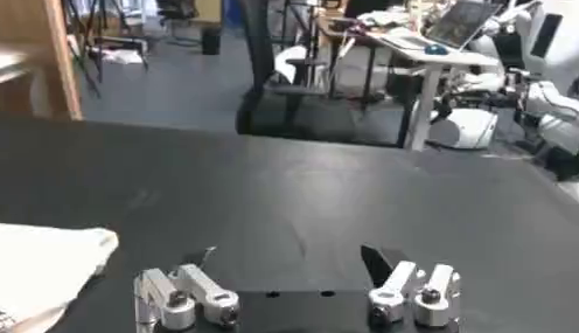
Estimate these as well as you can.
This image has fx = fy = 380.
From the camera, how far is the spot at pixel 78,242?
0.353m.
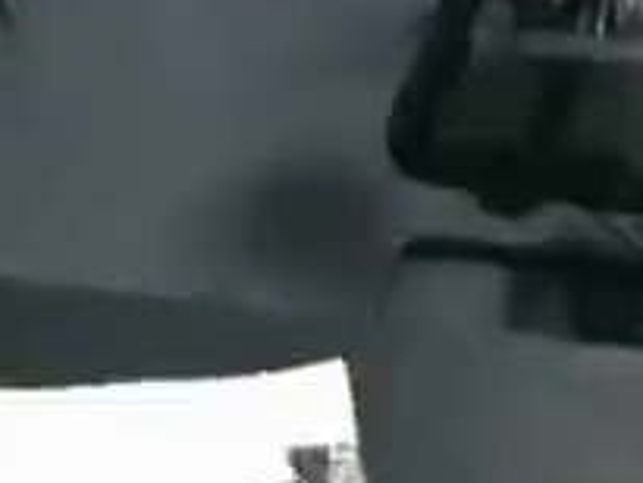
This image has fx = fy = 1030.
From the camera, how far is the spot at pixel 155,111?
2.804m.
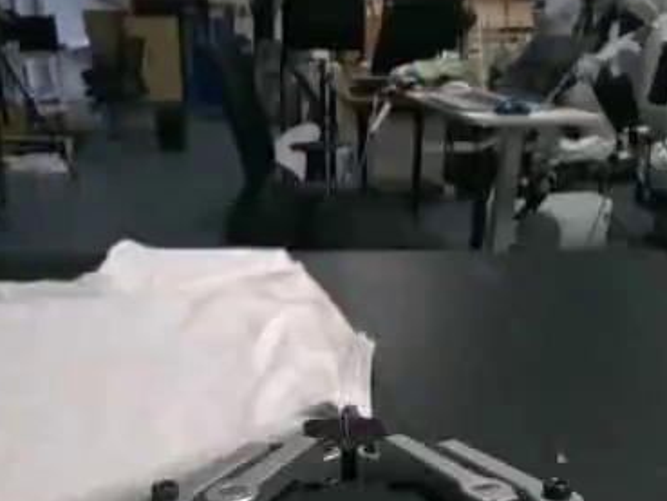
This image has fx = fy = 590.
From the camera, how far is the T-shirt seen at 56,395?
0.383m.
